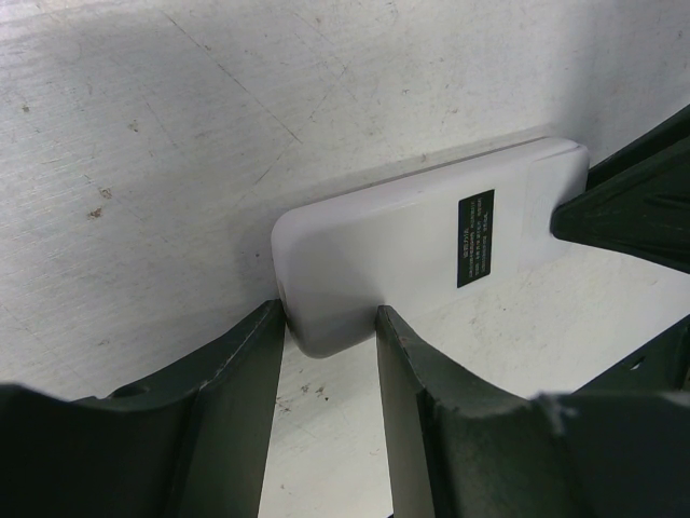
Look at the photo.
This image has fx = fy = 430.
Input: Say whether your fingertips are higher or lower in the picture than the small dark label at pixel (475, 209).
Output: In the picture, the fingertips appear lower than the small dark label at pixel (475, 209).
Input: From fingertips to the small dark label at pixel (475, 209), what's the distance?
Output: Close to 2.5 inches.
